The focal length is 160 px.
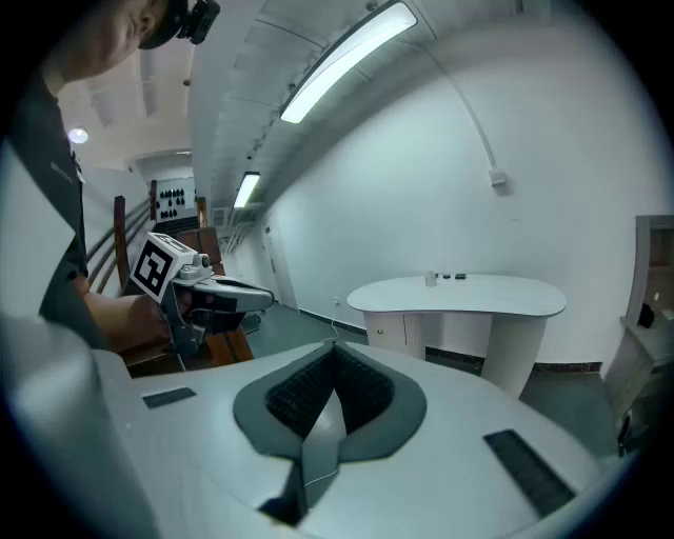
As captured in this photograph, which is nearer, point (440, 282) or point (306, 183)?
point (440, 282)

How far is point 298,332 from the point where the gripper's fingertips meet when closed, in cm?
237.4

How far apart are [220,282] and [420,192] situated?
1.251 metres

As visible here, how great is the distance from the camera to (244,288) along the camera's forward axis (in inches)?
7.88

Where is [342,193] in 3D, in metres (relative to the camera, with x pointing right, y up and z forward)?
(0.055, 0.758, 1.526)

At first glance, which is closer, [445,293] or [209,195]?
[445,293]

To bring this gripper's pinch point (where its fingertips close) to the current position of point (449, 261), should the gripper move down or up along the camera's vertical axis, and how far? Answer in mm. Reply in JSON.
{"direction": "up", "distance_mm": 97}

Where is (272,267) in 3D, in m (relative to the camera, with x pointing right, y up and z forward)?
(-1.503, -0.004, 3.519)

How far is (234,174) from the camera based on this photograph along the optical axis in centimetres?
195.1

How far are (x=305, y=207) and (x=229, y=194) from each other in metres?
1.708

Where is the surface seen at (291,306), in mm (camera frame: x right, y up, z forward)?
(-978, -829, 3246)

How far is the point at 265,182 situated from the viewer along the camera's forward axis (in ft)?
8.421

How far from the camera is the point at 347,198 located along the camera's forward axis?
4.951 ft

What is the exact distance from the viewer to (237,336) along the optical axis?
60.5 cm

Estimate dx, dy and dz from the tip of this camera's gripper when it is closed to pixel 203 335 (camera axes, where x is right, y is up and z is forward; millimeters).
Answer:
(-185, -44, 73)

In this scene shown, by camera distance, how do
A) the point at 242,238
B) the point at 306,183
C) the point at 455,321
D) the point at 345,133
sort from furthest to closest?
the point at 242,238 > the point at 306,183 > the point at 345,133 > the point at 455,321

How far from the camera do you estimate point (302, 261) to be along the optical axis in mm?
2414

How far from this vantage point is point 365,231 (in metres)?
1.449

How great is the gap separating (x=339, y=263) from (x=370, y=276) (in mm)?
428

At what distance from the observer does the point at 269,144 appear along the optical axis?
1609 millimetres

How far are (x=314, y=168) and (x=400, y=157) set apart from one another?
1.089m

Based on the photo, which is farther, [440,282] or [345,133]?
[345,133]

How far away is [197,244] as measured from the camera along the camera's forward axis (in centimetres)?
49.0

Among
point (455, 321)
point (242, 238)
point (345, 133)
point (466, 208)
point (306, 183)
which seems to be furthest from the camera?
point (242, 238)

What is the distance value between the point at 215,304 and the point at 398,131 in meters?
1.491

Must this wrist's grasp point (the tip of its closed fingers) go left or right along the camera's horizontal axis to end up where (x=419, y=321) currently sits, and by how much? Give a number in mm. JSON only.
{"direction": "right", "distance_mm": 491}

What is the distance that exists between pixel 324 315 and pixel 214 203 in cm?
298.3
